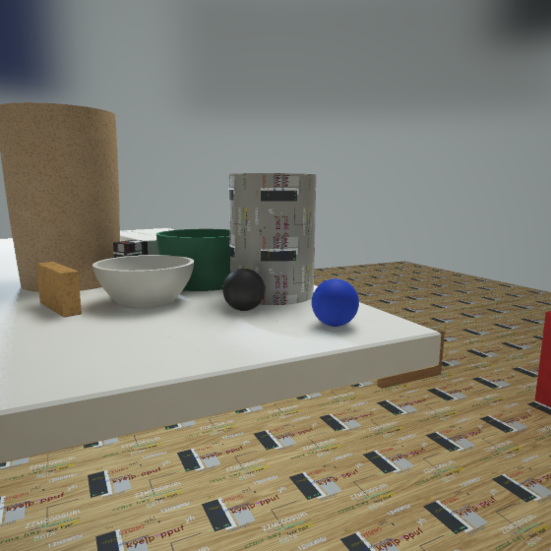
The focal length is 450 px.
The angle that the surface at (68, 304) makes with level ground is 90°.
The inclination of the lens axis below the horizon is 11°.
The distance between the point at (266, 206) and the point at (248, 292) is 86 mm.
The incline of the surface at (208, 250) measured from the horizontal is 85°.
